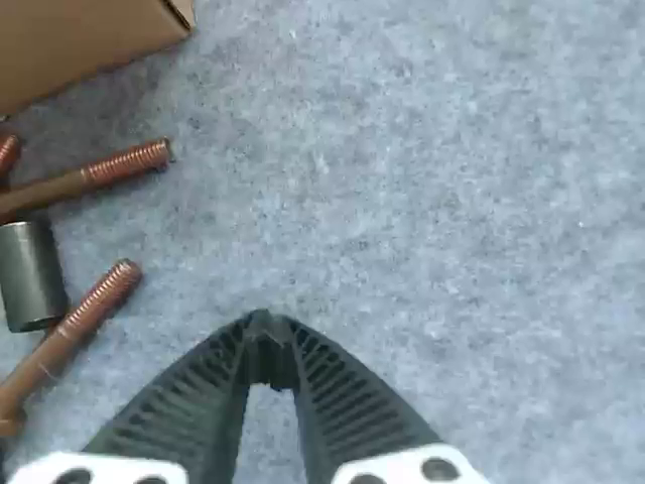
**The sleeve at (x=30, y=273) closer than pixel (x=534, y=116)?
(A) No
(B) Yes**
(A)

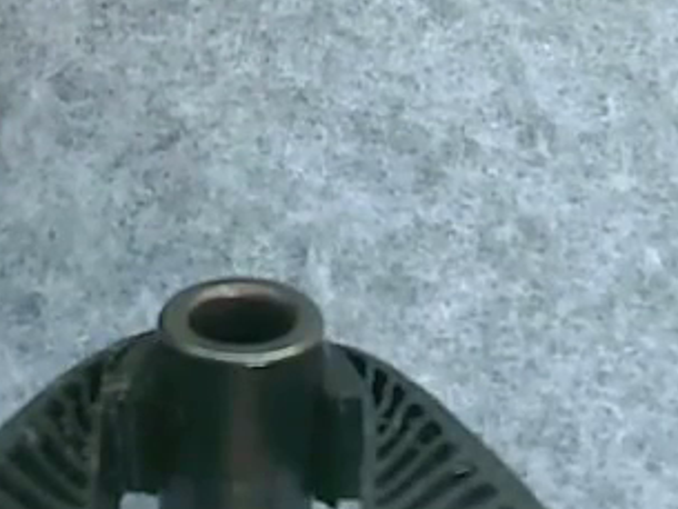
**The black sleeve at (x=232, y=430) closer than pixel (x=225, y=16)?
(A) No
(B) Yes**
(B)

